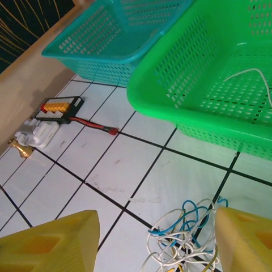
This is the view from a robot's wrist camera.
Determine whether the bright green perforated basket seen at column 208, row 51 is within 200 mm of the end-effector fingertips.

nope

